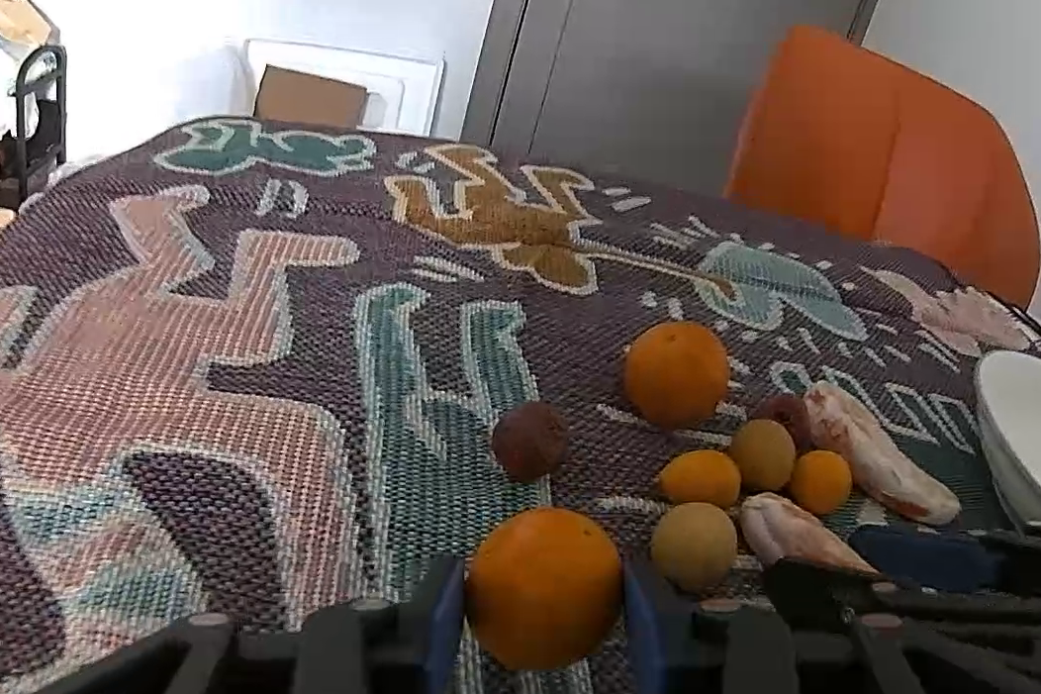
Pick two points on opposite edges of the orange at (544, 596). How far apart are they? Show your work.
True size ~ 3.2 cm
Opposite edges: (544, 507), (544, 669)
Size in the image = 669 - 507 = 162 px
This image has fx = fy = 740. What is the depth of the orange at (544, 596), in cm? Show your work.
Depth = focal length * true size / size in the image = 740 * 3.2 / 162 = 14.6 cm
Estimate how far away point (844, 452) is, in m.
0.284
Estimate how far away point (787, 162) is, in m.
0.727
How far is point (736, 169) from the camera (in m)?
0.695
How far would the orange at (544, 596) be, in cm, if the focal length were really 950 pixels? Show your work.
Depth = focal length * true size / size in the image = 950 * 3.2 / 162 = 18.8 cm
